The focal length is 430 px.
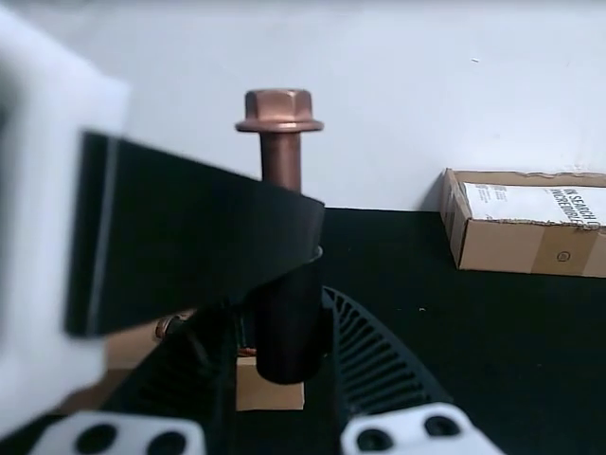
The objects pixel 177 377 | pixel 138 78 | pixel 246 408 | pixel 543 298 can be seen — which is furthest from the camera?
pixel 138 78

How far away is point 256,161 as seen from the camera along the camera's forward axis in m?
0.461

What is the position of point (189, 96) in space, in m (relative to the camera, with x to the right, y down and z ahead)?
(-0.110, -0.125, 0.431)

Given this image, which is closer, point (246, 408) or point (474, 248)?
point (246, 408)

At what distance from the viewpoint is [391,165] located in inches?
17.74

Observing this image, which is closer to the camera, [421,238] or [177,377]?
[177,377]

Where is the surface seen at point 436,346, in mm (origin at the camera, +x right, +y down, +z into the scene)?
(97, 89, 305)

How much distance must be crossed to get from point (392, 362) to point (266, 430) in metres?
0.188

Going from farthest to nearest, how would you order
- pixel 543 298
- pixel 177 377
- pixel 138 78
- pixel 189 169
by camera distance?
pixel 138 78 > pixel 543 298 > pixel 177 377 > pixel 189 169

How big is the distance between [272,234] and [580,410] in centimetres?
26.5

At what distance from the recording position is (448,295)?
0.354m

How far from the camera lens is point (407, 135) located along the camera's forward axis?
433mm

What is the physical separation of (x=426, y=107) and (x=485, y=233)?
13.9cm

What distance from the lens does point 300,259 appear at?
0.105 metres

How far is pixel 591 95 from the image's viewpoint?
0.405 m

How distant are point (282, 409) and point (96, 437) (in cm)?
21.1

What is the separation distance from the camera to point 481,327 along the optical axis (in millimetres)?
320

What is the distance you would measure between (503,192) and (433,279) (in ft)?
0.403

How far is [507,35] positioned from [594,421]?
1.027 feet

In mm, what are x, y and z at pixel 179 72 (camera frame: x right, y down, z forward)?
(-117, -145, 420)

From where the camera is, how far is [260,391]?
0.254 meters

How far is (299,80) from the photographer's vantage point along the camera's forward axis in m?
0.414
